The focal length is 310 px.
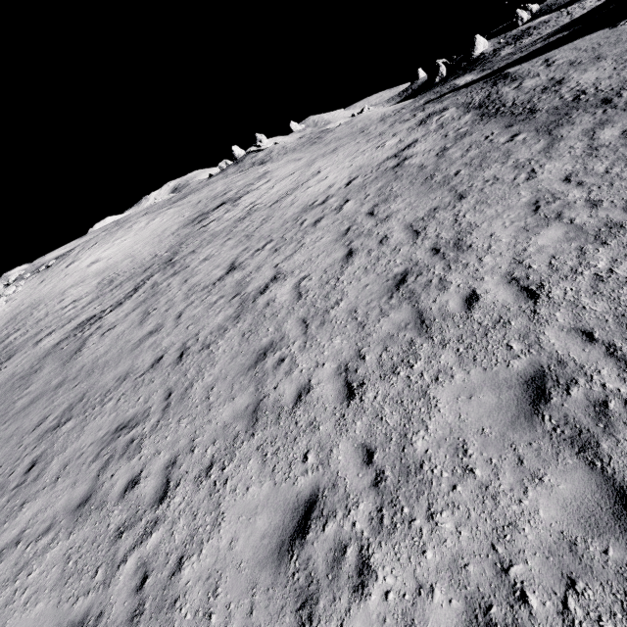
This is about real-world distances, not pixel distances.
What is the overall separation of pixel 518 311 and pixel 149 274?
1724 cm

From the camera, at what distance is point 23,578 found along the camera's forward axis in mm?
5918

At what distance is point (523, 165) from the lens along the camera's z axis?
1025cm

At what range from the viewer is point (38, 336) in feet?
53.8

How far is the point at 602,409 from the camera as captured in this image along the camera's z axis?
4.33 metres

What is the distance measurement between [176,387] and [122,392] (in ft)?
7.19

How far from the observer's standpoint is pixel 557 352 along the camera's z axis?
518 centimetres

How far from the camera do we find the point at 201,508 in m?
5.57

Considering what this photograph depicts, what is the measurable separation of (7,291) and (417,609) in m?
31.7

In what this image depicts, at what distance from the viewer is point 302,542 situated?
4.55 metres

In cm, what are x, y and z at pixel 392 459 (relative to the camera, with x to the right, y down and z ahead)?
(124, 230, 492)

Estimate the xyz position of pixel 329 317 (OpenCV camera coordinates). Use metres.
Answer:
(0.42, 0.12, 8.24)

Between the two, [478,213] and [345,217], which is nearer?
[478,213]

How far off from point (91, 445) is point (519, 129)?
59.6ft

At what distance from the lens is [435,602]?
11.7 ft

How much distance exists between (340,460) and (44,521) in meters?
6.75

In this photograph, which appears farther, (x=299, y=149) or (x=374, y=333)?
(x=299, y=149)

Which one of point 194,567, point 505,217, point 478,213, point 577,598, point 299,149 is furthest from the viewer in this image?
point 299,149

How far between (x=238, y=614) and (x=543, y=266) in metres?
8.14

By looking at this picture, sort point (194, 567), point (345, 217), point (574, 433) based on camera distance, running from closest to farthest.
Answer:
point (574, 433), point (194, 567), point (345, 217)

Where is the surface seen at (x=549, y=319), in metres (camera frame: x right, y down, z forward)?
(4.28, 0.12, 5.69)

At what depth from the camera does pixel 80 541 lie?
6.05 meters

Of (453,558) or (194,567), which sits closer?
(453,558)
